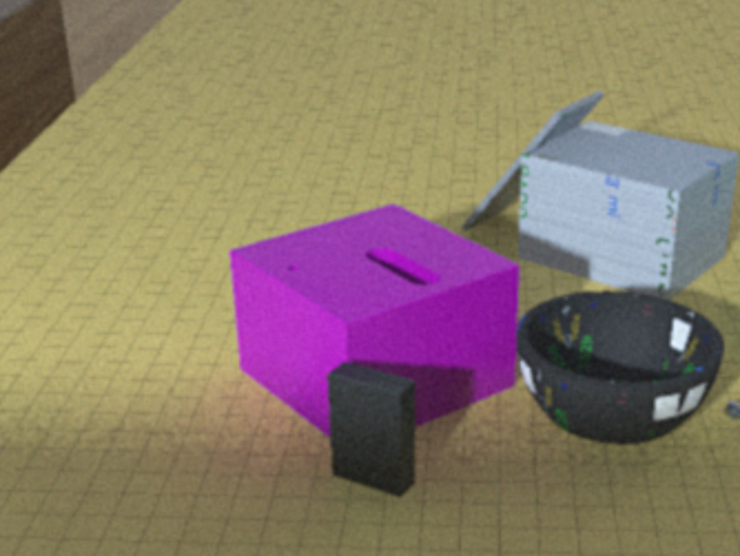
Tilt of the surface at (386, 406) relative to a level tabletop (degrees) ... 90
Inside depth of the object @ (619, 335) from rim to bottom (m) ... 0.03
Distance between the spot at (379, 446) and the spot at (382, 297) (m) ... 0.07
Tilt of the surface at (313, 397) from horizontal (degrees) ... 90
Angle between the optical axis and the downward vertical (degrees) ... 65
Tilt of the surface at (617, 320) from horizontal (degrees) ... 77
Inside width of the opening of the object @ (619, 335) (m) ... 0.09
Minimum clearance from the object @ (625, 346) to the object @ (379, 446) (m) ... 0.07
